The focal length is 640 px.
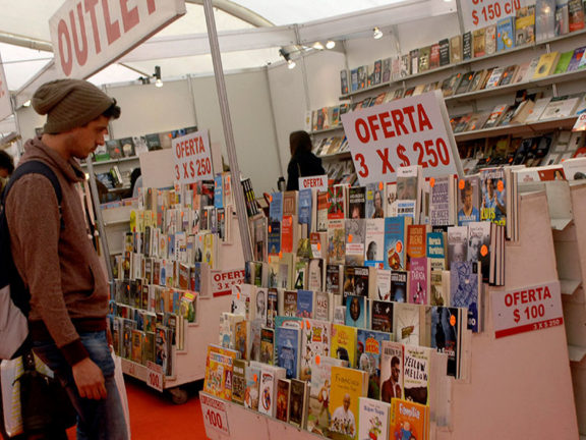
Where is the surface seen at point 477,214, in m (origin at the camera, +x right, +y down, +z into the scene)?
(0.65, -0.02, 2.24)

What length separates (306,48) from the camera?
8.40 metres

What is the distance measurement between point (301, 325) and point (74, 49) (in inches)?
87.7

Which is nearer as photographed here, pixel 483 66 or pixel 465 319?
pixel 465 319

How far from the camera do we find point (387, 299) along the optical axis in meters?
2.35

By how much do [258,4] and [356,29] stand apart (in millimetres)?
3199

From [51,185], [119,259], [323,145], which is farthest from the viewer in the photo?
[323,145]

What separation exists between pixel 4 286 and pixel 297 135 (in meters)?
3.79

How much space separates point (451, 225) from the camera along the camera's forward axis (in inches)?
91.0

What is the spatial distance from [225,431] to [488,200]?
1541mm

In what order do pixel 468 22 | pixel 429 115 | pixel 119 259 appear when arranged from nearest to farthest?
pixel 429 115 → pixel 119 259 → pixel 468 22

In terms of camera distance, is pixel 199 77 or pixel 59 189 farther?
pixel 199 77

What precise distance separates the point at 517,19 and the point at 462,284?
396 cm

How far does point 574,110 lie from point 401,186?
10.3 ft

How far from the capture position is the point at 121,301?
4.75m

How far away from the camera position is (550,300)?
2.31 metres

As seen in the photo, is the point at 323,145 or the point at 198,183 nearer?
the point at 198,183

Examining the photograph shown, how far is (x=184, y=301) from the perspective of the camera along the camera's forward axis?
394cm

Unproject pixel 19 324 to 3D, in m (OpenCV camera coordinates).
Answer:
(-0.77, 0.29, 1.77)

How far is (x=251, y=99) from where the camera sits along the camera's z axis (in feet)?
30.4

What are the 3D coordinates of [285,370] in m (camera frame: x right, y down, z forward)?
(-0.03, 0.60, 2.56)

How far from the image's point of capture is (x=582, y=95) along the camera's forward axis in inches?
198

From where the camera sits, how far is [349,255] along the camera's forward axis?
257 cm
